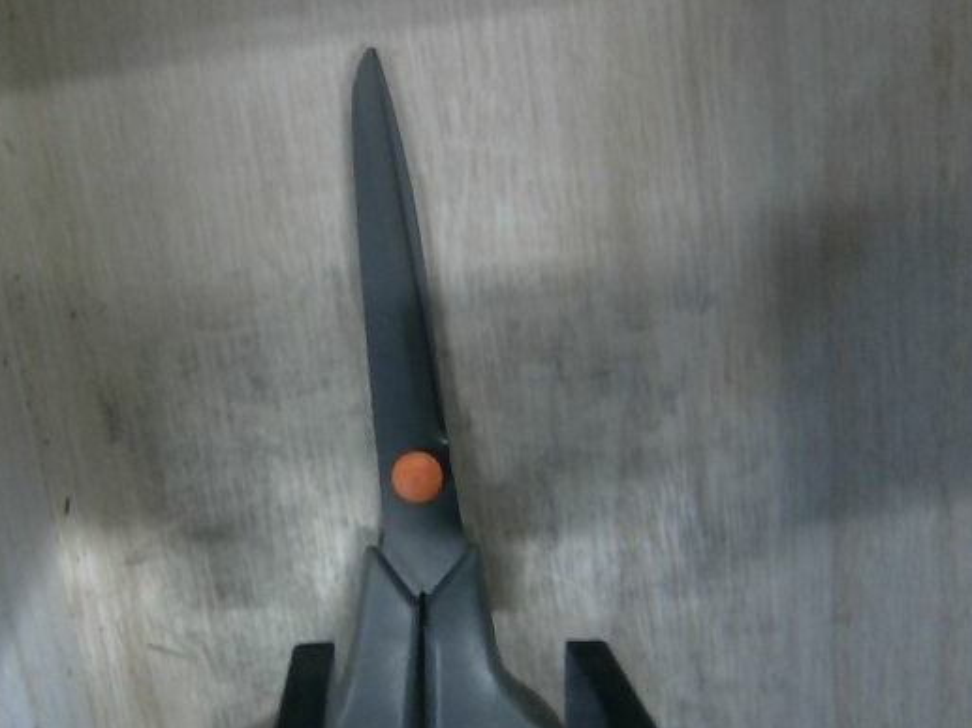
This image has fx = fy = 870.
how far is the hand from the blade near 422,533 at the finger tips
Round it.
1 inch
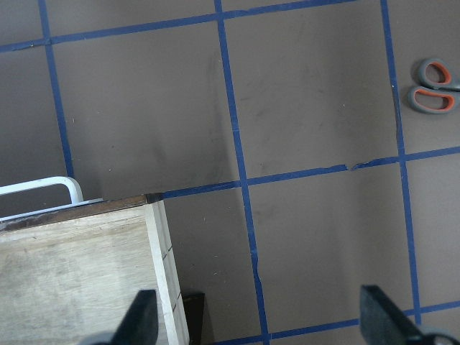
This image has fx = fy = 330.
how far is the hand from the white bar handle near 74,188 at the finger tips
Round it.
10 inches
